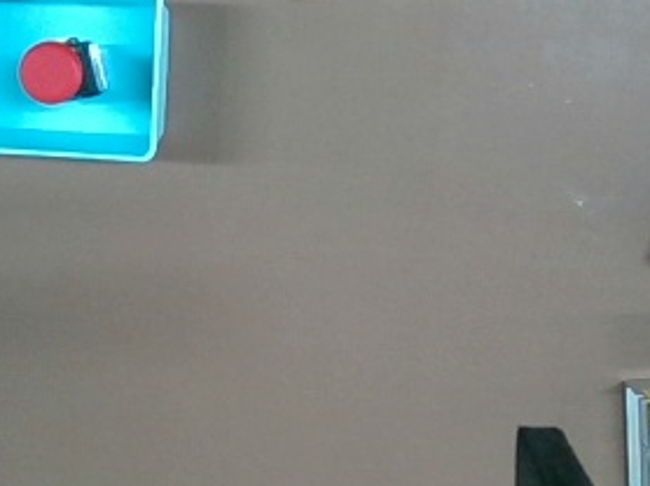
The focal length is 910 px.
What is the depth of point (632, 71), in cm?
62.6
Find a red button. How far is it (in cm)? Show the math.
Pixel: (52, 71)
Opposite edges: (19, 73), (83, 73)
Size in the image = 83 - 19 = 64 px
Real size ≈ 3.8 cm
Distance = focal length · real size / size in the image = 910 · 3.8 / 64 = 54.0 cm
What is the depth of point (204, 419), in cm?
64.2
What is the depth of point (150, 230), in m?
0.634
